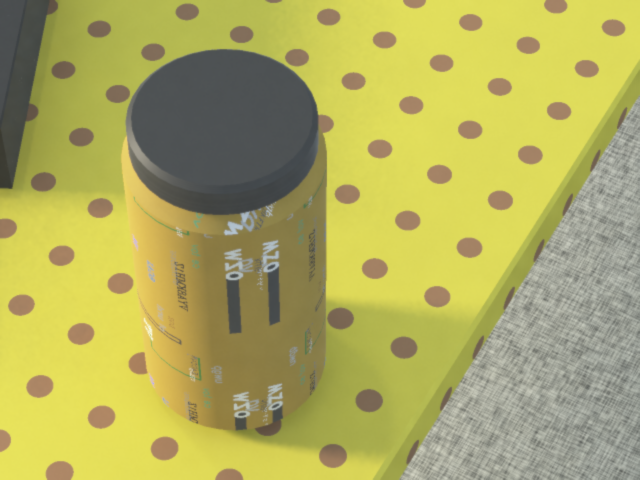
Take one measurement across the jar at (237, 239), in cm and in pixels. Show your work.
Physical span ≈ 6.8 cm
Edges: (131, 239), (325, 239)
Span in pixels = 325 - 131 = 194 px
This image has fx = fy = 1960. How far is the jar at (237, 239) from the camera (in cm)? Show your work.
Depth = focal length · physical span / span in pixels = 1960 · 6.8 / 194 = 68.7 cm
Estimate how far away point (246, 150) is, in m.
0.648
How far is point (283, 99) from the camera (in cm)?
66.2
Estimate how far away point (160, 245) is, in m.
0.668
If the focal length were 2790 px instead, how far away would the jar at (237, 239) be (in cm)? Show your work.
Depth = focal length · physical span / span in pixels = 2790 · 6.8 / 194 = 97.8 cm
